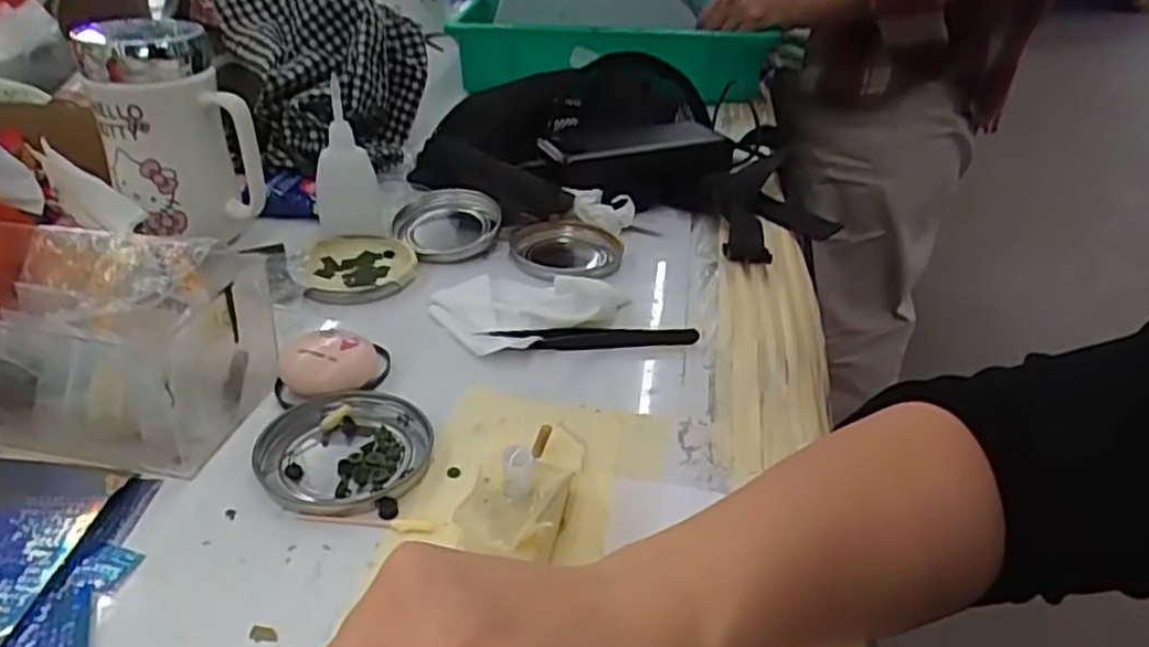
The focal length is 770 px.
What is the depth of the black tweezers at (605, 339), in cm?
45.3
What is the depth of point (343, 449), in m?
0.357
